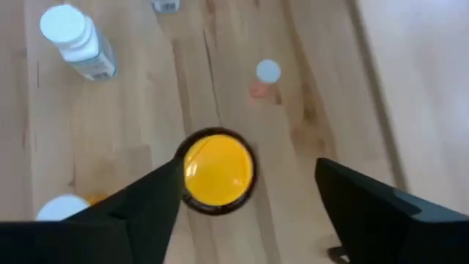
- If the photo were a map with north at the top, would the white bottle at x=69, y=28 be south of the yellow cap at x=217, y=158?
1. no
2. yes
- 1. no
- From the camera's viewpoint, should the white bottle at x=69, y=28 be moved right or left to close the sideways gap to the yellow cap at x=217, y=158?
1. left
2. right
- 2. right
- If I crop a thin strip at a time from the left side, which of the white bottle at x=69, y=28 or the yellow cap at x=217, y=158 stays in the picture longer?
1. the yellow cap
2. the white bottle
- 1. the yellow cap
- If detections are sorted by top-left-origin y in ascending order, which comes first, the white bottle at x=69, y=28 or the yellow cap at x=217, y=158?
1. the white bottle
2. the yellow cap
- 1. the white bottle
- With one ping from a sonar on the camera, would it pick up the echo off the yellow cap at x=217, y=158 before the one off the white cap at x=267, y=70?
1. yes
2. no
- 1. yes
